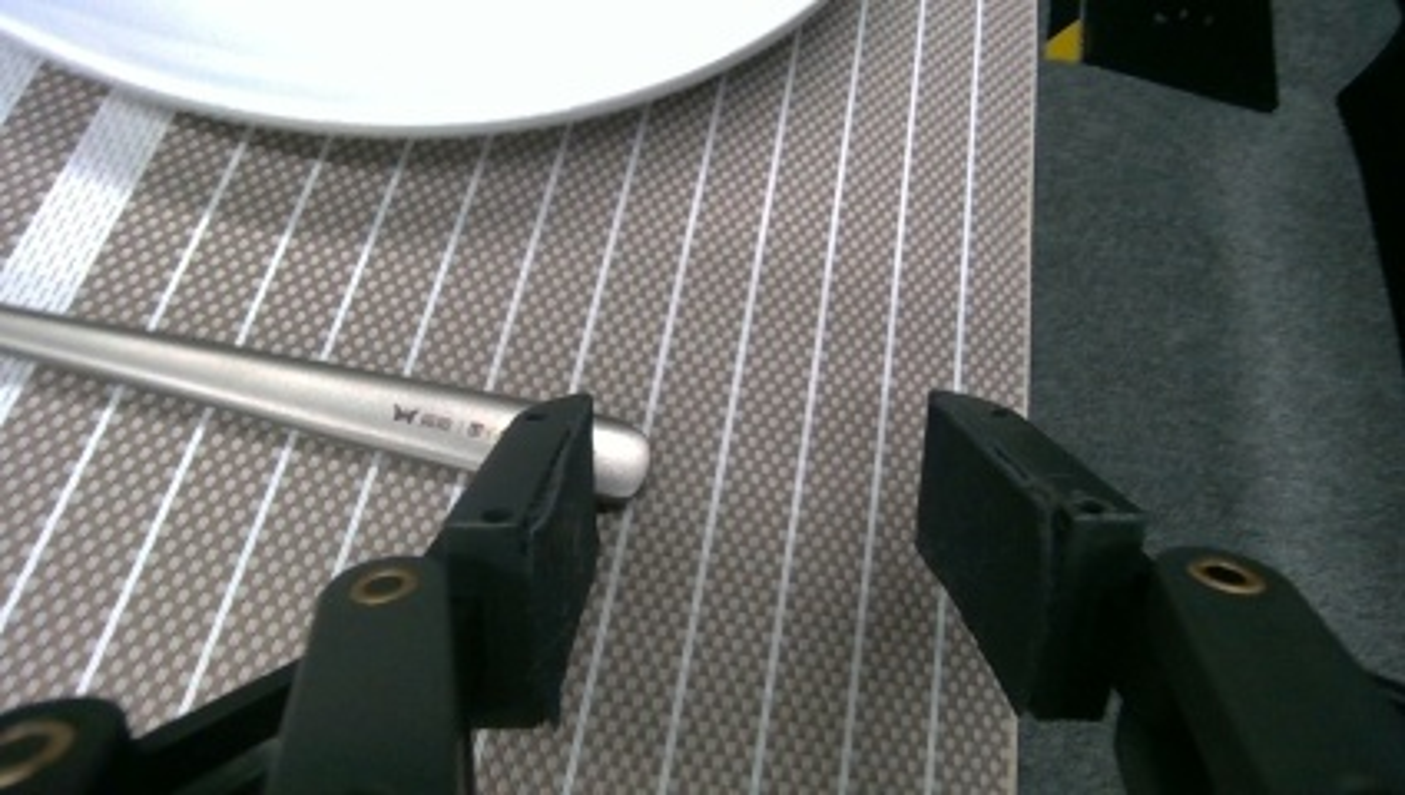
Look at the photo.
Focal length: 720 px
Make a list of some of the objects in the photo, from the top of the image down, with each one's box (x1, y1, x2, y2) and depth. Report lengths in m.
white plate: [0, 0, 822, 136], 0.120 m
silver metal utensil: [0, 305, 649, 500], 0.104 m

